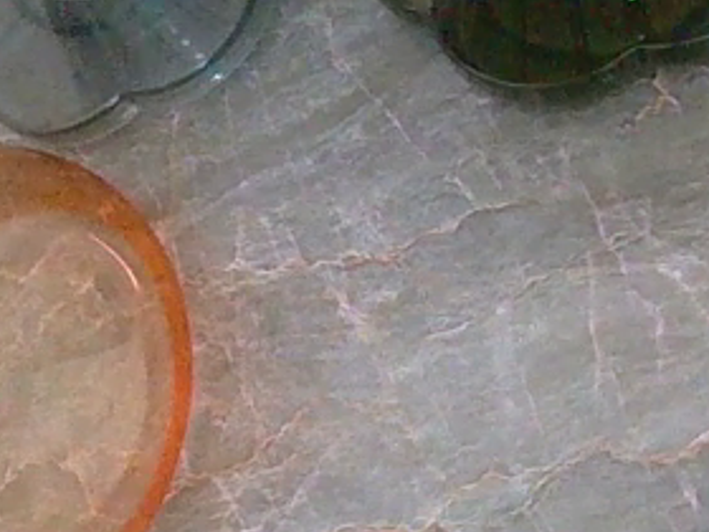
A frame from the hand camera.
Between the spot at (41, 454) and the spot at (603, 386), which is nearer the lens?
The spot at (603, 386).
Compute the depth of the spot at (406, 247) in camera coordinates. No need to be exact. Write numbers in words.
Two hundred millimetres.
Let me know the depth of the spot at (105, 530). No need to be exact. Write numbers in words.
Two hundred five millimetres.
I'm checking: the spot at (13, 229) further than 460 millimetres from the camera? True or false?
False.
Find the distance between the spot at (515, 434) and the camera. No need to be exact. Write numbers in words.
One hundred eighty-two millimetres.
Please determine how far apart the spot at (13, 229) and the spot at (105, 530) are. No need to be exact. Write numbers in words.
Seventy-four millimetres.
